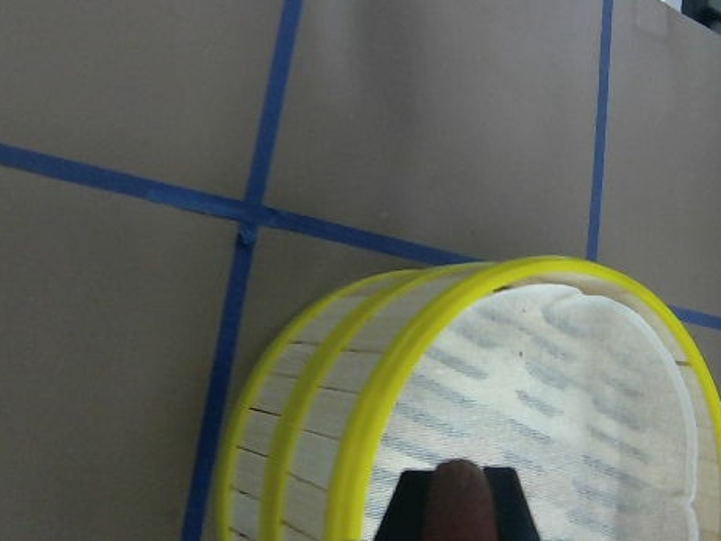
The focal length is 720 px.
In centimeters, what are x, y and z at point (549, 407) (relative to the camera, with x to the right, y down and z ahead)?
(9.1, 6.6, 34.6)

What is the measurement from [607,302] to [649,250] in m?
0.19

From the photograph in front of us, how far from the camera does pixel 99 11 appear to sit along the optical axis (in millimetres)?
340

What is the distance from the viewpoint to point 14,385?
0.32m

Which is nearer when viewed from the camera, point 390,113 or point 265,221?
point 265,221

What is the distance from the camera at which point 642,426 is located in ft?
1.22

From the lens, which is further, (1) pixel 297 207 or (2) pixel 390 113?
(2) pixel 390 113

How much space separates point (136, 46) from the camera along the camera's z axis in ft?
1.14

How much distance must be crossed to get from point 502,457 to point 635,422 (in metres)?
0.09

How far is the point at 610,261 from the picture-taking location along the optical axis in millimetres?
497

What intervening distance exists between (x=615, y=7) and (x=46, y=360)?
0.44 m

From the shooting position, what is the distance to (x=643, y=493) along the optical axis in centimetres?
37.2

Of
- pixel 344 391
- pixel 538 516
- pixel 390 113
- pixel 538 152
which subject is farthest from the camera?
pixel 538 152

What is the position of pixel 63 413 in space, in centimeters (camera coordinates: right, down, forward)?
(-12.9, 6.2, 32.3)

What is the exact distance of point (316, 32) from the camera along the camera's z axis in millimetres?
395

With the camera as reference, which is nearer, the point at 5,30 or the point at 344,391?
the point at 344,391

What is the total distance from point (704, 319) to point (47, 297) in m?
0.46

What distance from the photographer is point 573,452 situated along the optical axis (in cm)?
35.2

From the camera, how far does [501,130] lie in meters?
0.45

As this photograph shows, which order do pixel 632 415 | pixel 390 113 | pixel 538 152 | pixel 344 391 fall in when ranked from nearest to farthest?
1. pixel 344 391
2. pixel 632 415
3. pixel 390 113
4. pixel 538 152

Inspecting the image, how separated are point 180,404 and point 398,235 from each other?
0.15 metres

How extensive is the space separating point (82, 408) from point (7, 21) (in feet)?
0.57

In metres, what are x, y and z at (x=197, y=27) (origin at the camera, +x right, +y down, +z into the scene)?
(-0.081, -0.121, 0.362)
